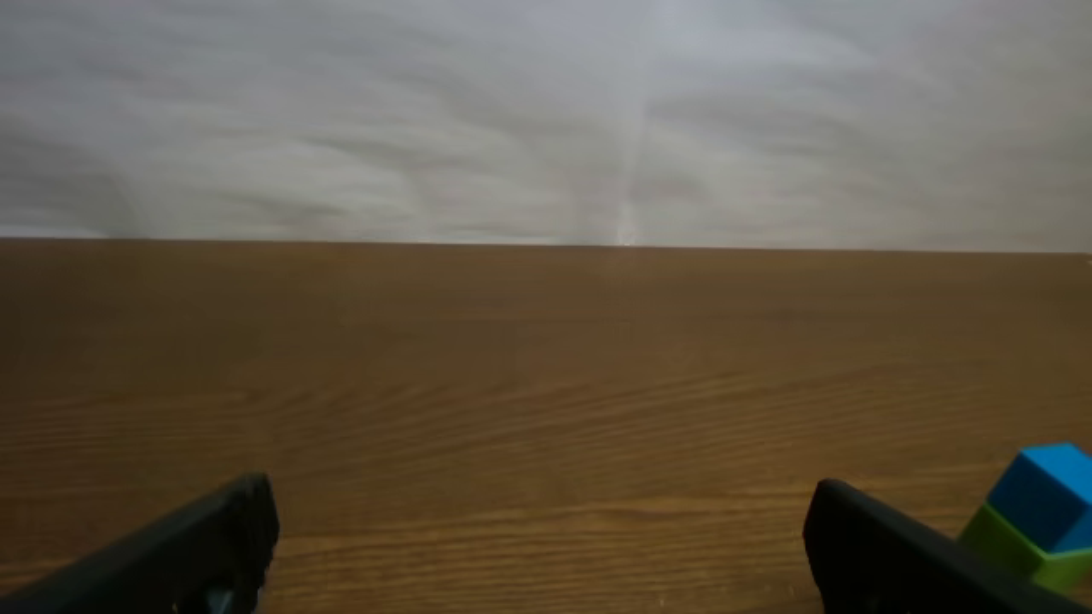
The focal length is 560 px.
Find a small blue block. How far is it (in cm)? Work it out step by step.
Location: (1041, 497)
Edge pixels: (1039, 447), (1039, 546)
Span in the image = 546 - 447 = 99 px
Real span ≈ 3.9 cm
Depth = focal length * real span / span in the image = 560 * 3.9 / 99 = 22.1 cm
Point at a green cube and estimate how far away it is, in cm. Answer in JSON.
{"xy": [992, 536], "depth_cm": 22.8}
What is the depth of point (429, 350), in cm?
45.1
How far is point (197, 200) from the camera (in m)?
0.57
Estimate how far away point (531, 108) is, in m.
0.59
